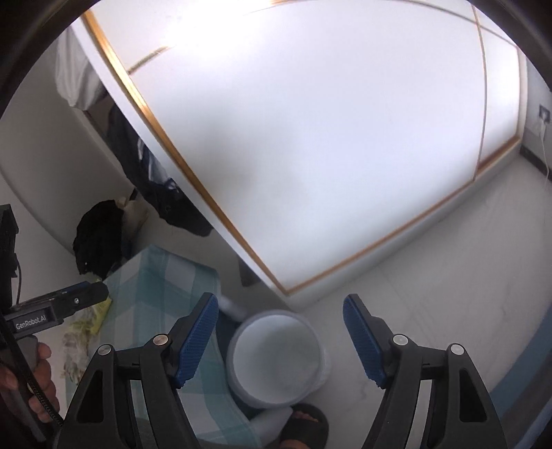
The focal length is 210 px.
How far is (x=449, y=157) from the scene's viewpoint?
391mm

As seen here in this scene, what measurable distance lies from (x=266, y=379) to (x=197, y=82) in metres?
0.588

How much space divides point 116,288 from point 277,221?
365 mm

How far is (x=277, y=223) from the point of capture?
368mm

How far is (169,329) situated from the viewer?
0.302 metres

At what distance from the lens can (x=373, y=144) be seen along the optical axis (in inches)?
12.31

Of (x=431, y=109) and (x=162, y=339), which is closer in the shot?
(x=162, y=339)

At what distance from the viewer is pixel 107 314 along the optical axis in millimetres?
308

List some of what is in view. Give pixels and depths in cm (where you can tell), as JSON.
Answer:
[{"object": "cloth", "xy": [162, 276], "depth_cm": 35.8}, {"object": "yellow wrapper", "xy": [93, 318]}]

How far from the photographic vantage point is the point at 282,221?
1.208 feet

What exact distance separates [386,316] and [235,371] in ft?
1.356

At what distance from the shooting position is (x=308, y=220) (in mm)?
388

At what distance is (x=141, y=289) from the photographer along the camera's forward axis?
0.977ft

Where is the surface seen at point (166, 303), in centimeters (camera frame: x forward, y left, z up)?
(33.1, 20.7, -11.3)

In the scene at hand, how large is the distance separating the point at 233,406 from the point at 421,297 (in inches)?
21.58

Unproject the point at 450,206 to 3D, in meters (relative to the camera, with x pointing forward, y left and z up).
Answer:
(0.553, -0.577, 0.116)

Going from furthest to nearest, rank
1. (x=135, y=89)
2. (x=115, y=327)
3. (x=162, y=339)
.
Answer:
(x=115, y=327) → (x=135, y=89) → (x=162, y=339)

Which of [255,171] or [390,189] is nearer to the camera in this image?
[255,171]
